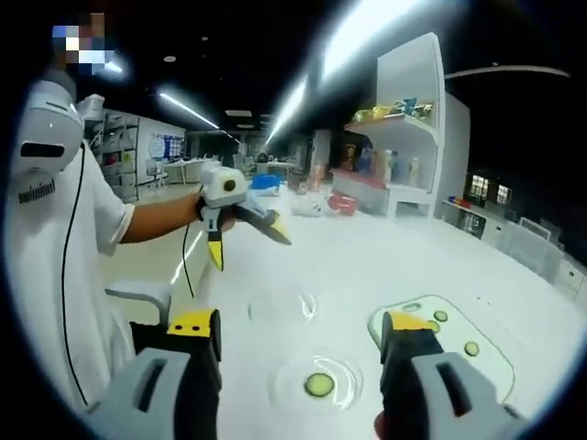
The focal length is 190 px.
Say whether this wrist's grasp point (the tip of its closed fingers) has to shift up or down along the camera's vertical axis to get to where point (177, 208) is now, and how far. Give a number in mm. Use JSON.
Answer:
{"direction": "up", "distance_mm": 80}

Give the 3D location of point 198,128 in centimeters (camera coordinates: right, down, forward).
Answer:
(-391.1, -341.6, 586.4)

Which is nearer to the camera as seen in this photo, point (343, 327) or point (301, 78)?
point (343, 327)

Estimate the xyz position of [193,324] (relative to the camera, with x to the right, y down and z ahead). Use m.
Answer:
(-0.058, 0.054, 0.078)

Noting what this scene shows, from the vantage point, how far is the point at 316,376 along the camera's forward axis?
168 millimetres

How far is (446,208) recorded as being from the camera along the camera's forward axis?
7.291ft

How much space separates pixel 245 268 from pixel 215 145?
686.6 cm

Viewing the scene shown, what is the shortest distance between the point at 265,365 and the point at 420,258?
0.503 metres

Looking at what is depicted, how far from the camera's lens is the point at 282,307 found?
289 mm

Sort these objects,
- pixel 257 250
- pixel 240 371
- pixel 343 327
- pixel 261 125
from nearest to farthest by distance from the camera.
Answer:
pixel 240 371, pixel 343 327, pixel 257 250, pixel 261 125

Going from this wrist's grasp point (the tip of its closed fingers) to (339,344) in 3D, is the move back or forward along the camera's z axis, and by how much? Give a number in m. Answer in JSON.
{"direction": "forward", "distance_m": 0.096}

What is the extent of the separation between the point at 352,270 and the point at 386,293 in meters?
0.099

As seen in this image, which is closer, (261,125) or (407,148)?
(407,148)

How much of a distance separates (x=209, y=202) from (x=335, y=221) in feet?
1.722

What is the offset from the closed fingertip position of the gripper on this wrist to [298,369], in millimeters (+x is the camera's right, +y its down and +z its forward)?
(-17, 124, 54)

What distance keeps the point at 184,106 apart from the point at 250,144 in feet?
8.869

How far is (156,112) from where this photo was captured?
3740mm

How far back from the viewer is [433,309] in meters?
0.275

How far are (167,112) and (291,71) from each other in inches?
159.68

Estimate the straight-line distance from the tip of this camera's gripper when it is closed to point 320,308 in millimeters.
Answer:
191

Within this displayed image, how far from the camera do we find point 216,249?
26.0cm

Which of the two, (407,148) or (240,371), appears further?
(407,148)

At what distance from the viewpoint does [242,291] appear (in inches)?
12.29

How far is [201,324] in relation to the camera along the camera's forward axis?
79 mm

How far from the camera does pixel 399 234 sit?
674mm

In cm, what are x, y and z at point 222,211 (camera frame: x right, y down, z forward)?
(-14.6, -1.6, 32.7)

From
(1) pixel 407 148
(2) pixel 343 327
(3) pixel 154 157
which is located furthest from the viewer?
(3) pixel 154 157
